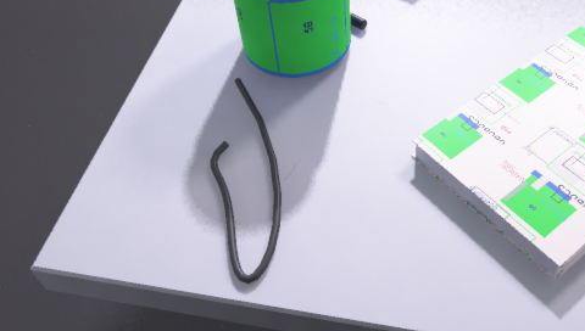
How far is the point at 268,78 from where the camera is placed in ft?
1.598

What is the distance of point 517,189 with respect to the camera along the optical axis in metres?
0.385

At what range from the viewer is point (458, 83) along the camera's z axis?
466 mm

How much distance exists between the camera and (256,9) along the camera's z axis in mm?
433

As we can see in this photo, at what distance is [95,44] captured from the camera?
1.494m

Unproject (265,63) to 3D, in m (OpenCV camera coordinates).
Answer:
(-0.020, -0.076, 0.474)

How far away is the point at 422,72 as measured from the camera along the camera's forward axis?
47.6cm

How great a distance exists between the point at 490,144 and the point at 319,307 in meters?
0.152

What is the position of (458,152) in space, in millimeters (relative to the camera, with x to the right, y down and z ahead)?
(107, -8, 406)

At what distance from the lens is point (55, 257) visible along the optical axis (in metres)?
0.409

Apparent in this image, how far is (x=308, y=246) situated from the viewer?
0.395 m

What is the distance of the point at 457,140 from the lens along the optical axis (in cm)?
41.2

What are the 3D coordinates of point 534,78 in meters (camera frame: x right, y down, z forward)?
(0.172, -0.062, 0.439)
